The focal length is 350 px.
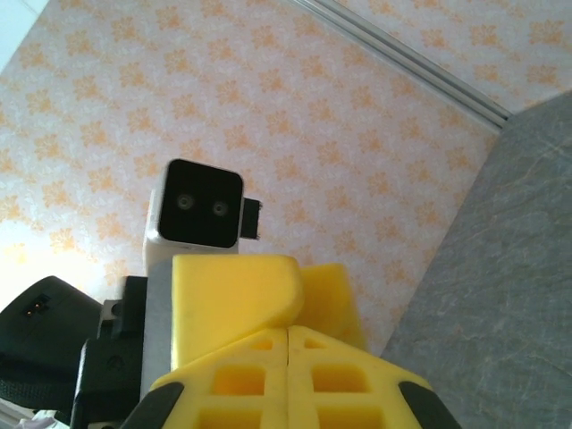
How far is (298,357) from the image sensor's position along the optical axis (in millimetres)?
73

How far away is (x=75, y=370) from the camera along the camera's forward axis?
18.0cm

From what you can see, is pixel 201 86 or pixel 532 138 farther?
pixel 201 86

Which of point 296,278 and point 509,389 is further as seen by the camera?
point 509,389

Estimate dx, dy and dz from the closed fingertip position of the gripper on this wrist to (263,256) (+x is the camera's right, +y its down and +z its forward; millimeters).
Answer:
(-8, -23, 4)

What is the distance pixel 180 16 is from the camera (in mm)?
724

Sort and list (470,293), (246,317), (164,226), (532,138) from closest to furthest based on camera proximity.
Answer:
(246,317) < (164,226) < (470,293) < (532,138)

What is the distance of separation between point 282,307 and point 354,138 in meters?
0.696

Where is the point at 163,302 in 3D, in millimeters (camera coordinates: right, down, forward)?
(-42, 30, 115)

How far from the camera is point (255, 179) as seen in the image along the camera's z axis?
28.48 inches

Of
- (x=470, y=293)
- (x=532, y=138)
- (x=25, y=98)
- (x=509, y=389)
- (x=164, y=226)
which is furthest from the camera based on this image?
(x=25, y=98)

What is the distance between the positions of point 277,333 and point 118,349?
0.081 meters

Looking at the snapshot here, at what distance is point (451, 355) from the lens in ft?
1.611

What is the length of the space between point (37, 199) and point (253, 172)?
1.412ft

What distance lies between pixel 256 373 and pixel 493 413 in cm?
43.0

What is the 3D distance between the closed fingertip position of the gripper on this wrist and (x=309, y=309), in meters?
0.012

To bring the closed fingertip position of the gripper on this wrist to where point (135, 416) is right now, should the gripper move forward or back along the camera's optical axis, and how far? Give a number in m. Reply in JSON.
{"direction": "back", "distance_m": 0.038}

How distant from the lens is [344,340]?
10.1cm

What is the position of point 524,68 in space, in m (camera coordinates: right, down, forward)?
(0.419, -0.256, 0.617)

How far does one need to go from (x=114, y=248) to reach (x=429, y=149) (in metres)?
0.689

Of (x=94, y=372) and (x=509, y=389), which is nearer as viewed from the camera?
(x=94, y=372)

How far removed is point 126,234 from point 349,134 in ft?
1.653

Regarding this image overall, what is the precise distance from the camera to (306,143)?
736 mm

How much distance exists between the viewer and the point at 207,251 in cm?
17.3

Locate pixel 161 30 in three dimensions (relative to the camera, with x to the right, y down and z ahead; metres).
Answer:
(-0.266, -0.375, 0.719)

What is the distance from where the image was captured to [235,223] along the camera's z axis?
182mm

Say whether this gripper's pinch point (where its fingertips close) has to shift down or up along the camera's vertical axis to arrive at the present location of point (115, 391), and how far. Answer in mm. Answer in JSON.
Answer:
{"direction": "down", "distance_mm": 30}
